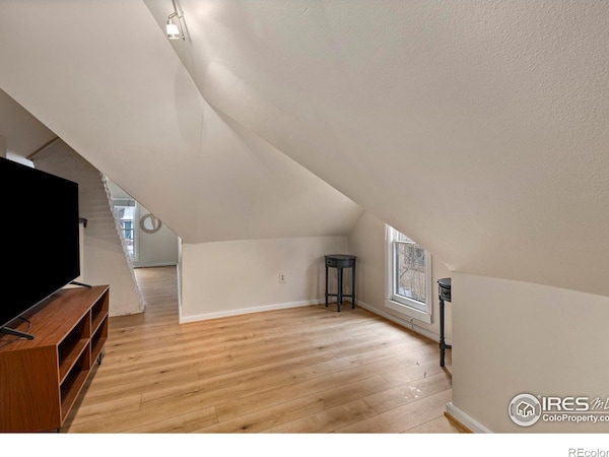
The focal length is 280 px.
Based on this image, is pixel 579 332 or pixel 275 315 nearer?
pixel 579 332

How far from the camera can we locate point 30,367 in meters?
1.44

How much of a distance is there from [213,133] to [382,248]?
2477 millimetres

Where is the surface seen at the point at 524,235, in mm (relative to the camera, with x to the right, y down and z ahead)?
(894, 27, 1128)

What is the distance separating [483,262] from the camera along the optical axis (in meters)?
1.48

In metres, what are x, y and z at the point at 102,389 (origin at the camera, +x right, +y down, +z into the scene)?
(-1.53, 1.21, 2.14)

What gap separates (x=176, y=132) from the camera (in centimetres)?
223

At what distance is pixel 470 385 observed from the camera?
5.53ft

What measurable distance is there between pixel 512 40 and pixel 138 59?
1983 millimetres

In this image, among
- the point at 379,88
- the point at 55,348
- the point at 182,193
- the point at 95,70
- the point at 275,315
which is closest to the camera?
the point at 379,88

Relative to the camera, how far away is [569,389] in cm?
127

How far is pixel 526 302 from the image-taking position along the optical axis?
1.39 m

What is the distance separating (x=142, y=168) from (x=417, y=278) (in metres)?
3.06

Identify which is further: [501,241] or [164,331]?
[164,331]

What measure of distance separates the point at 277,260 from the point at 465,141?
3.33m

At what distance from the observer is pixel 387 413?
1.83m

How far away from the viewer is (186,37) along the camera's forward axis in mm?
1502

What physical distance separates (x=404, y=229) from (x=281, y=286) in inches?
102

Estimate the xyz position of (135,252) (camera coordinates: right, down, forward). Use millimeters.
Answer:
(-4326, 611, 7270)

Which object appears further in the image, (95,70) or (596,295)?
(95,70)

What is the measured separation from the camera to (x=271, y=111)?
1.55 m

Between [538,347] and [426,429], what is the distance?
32.5 inches

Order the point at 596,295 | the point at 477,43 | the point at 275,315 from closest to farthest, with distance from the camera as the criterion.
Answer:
the point at 477,43
the point at 596,295
the point at 275,315
